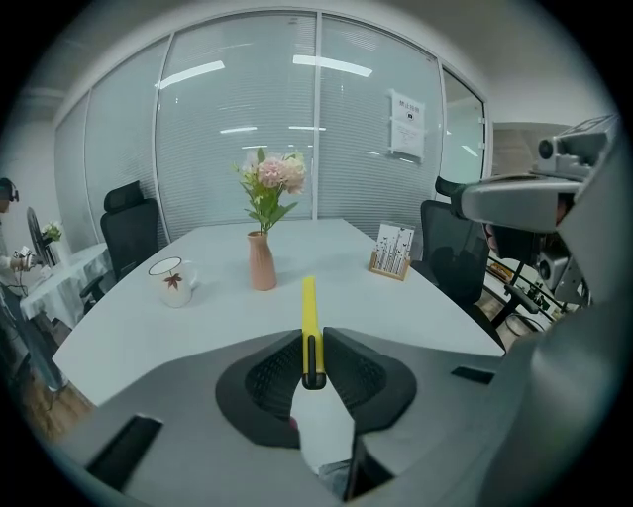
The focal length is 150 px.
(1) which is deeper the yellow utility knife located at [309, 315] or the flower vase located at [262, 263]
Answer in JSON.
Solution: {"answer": "flower vase"}
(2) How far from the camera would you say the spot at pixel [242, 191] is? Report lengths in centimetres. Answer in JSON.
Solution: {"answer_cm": 84.5}
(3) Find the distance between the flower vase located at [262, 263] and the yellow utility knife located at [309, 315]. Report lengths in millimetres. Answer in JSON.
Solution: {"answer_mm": 214}
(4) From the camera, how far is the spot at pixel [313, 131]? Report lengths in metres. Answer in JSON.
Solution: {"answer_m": 0.760}
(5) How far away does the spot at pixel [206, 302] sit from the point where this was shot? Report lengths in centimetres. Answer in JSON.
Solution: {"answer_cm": 28.5}
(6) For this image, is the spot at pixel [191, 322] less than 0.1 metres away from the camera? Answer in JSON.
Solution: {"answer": false}
